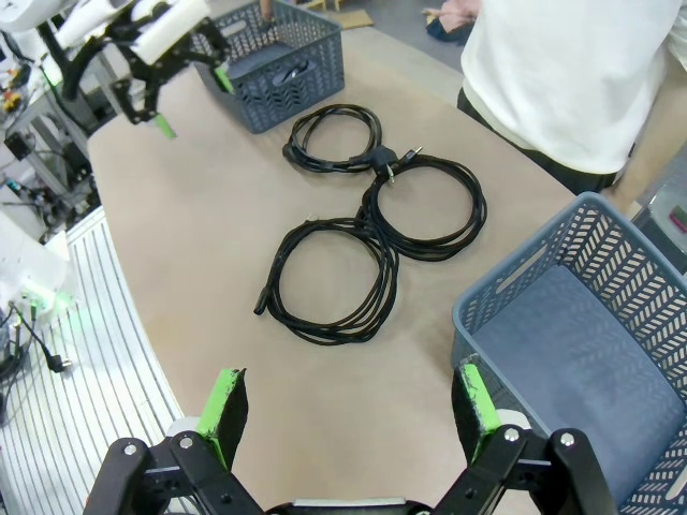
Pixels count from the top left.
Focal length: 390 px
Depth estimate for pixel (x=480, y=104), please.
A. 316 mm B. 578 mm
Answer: B
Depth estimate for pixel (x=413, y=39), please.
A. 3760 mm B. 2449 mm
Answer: B
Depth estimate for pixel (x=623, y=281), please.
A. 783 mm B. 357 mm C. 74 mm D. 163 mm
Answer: B
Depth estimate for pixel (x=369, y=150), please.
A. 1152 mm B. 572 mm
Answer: B
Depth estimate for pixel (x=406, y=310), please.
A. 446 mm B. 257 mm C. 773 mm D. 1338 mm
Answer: A
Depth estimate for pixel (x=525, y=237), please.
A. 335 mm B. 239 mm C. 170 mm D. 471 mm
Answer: D
